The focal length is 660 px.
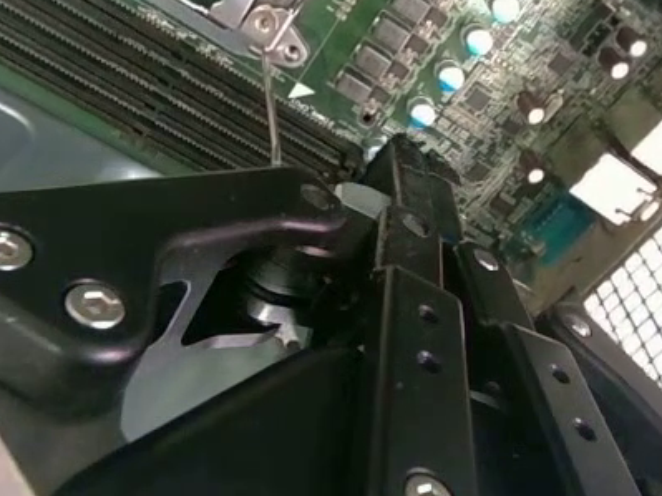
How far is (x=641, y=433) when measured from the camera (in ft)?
0.324

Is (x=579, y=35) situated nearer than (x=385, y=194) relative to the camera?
No

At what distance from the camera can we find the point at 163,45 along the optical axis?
0.672 feet

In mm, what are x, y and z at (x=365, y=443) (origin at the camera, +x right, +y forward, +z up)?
(4, 68, -20)

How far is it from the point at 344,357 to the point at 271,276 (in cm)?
2.6

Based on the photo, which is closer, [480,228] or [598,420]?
[598,420]

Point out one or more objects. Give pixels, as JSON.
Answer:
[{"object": "thin wire locking lever", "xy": [274, 135]}]

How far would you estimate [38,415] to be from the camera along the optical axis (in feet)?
0.228

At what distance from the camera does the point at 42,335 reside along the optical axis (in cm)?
6.6

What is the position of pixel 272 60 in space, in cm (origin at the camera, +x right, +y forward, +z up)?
(-1.8, 20.6, 5.9)

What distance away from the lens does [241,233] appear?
0.313ft

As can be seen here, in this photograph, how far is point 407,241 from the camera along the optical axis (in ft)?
0.374

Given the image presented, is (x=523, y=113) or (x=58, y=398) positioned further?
(x=523, y=113)

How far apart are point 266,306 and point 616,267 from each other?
137mm

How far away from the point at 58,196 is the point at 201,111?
0.139m

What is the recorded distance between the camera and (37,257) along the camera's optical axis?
0.239 feet

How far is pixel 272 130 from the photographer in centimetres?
21.5

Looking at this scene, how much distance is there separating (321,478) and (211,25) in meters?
0.163
